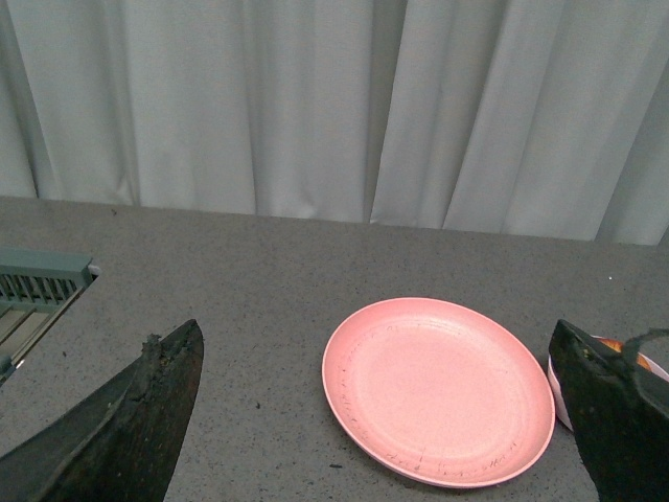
Measure the plate at x=437, y=387 to the spot at pixel x=598, y=32, straight line. about 50.6 centimeters
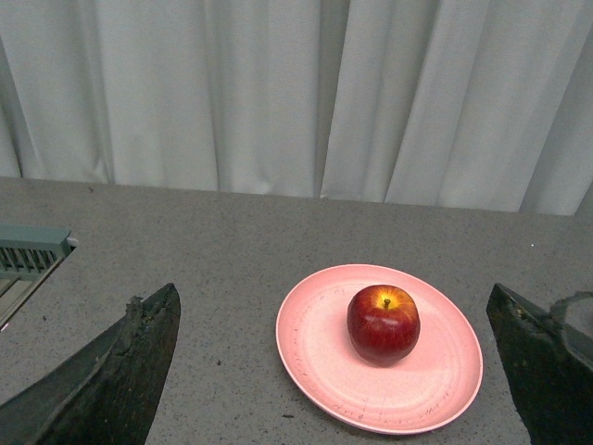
Measure the spot at pixel x=20, y=64 to the apple at x=384, y=323, straight line. about 68.8 centimeters
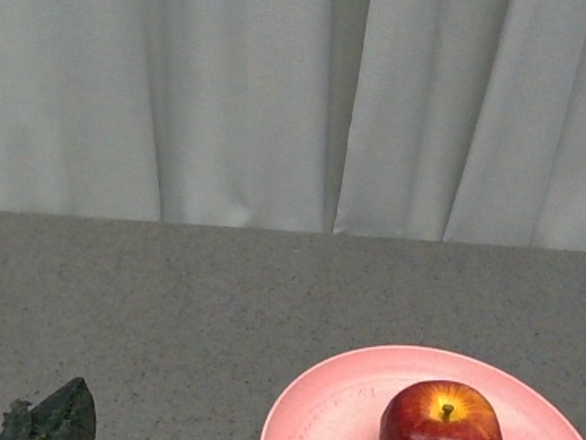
Measure the spot at pixel x=172, y=205 to the spot at pixel x=266, y=151, straight line. about 13.5 centimeters
